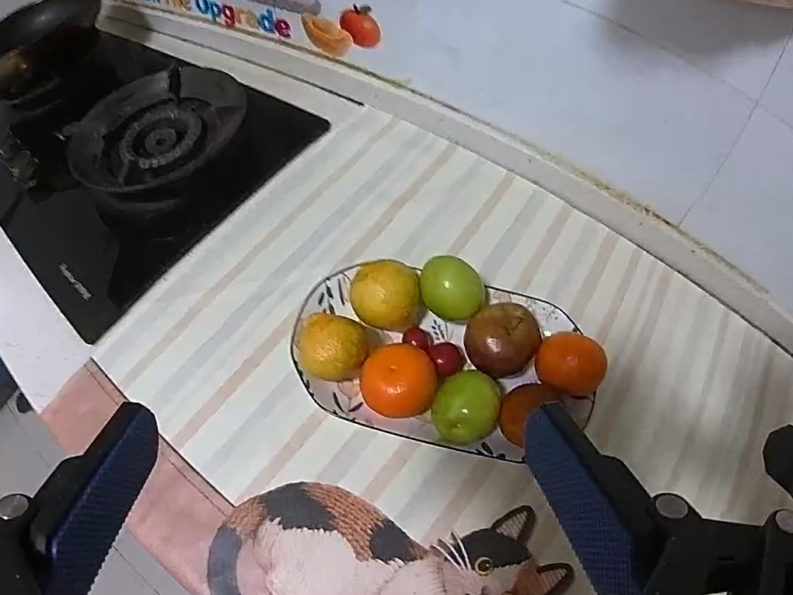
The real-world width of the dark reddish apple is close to 0.066 m.
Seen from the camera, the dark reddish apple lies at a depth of 0.373 m.
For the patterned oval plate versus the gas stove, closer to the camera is the patterned oval plate.
